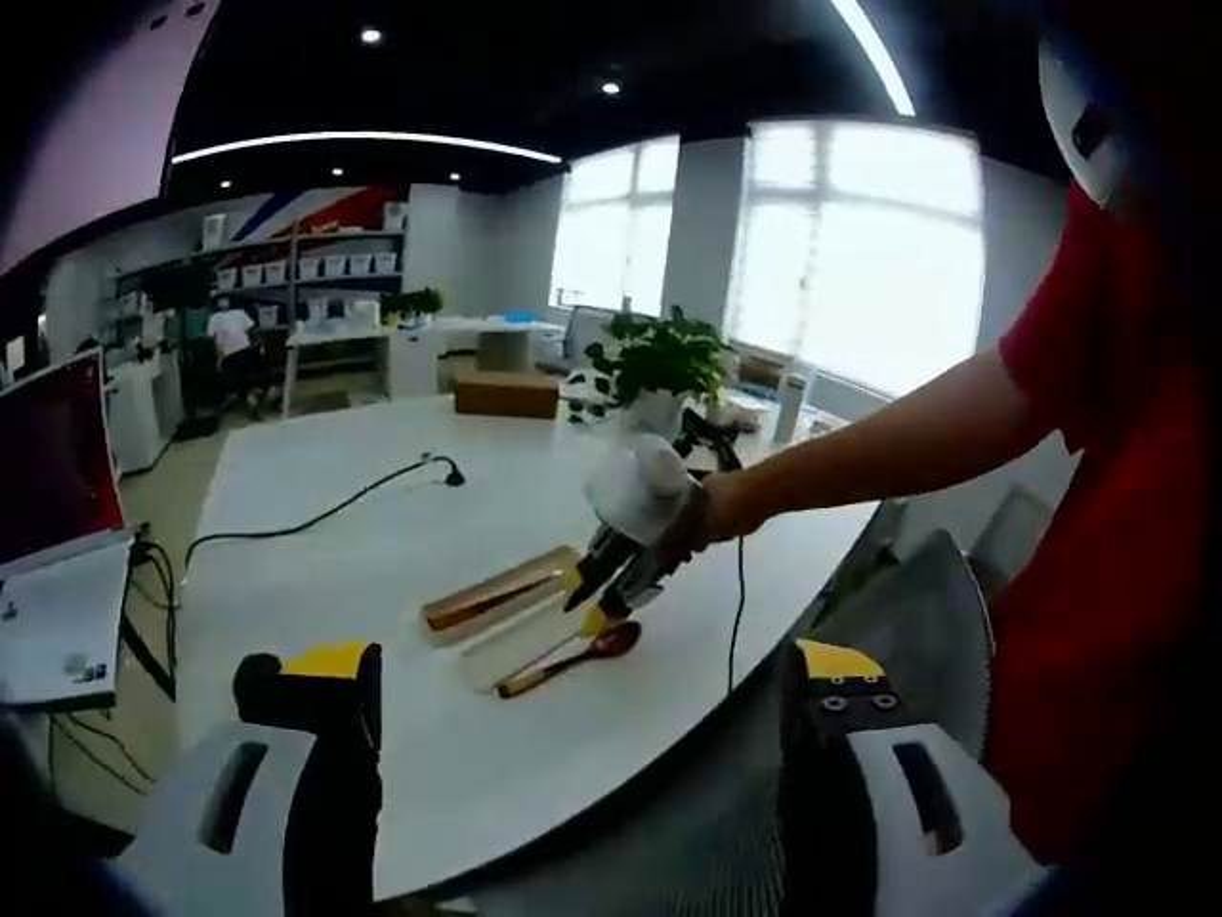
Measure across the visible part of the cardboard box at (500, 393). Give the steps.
True span ≈ 29.8 cm
Opposite edges: (456, 390), (559, 397)
Span in pixels = √((559 − 456)² + (397 − 390)²) = 103 px
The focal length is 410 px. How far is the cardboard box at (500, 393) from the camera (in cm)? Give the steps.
Depth = focal length × true span / span in pixels = 410 × 29.8 / 103 = 118.6 cm
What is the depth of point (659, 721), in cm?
34.7
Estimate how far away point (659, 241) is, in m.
3.284
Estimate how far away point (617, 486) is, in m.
0.298
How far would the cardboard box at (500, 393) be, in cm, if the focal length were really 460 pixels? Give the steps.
Depth = focal length × true span / span in pixels = 460 × 29.8 / 103 = 133.1 cm
